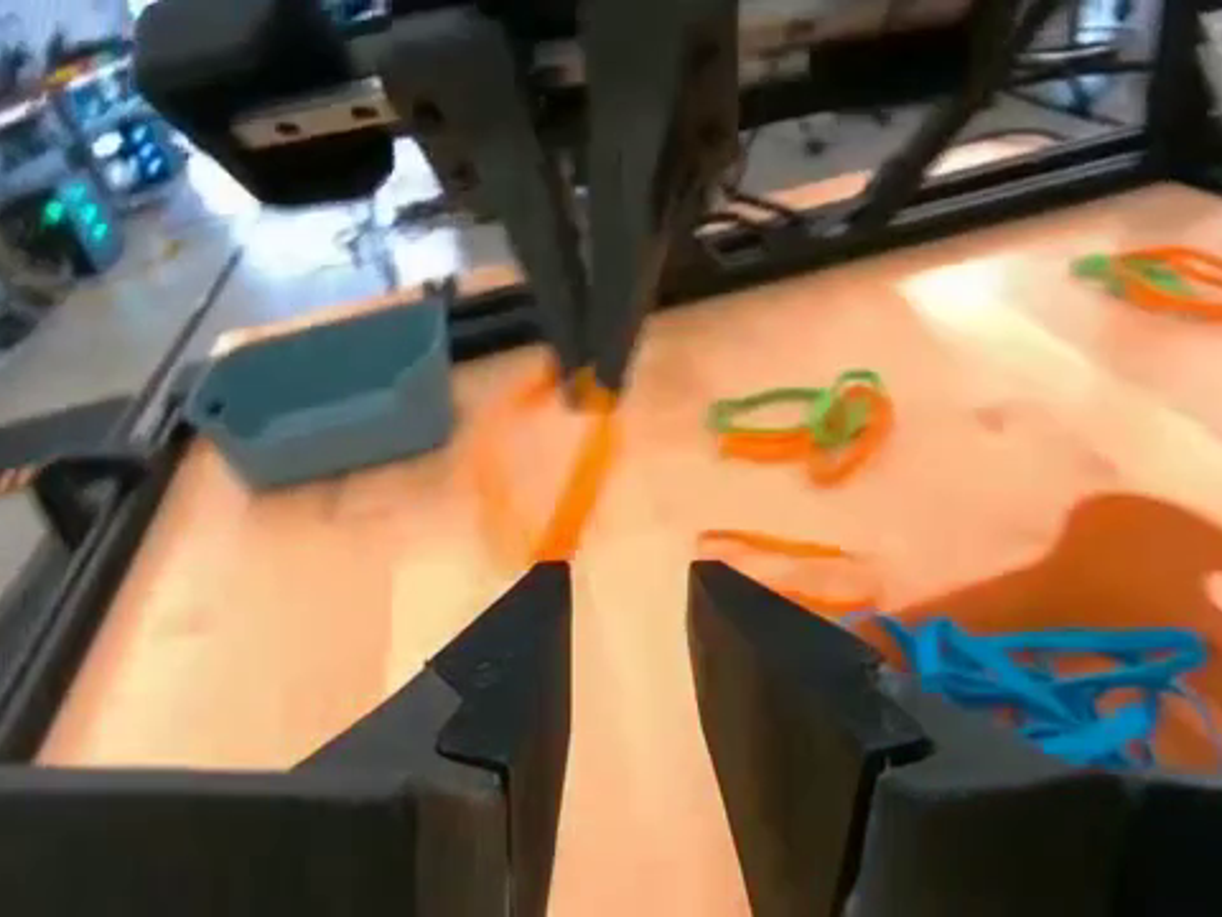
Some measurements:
Please work out how wide the teal basket is.
[a] 7.3 centimeters
[b] 14.5 centimeters
=> [b]
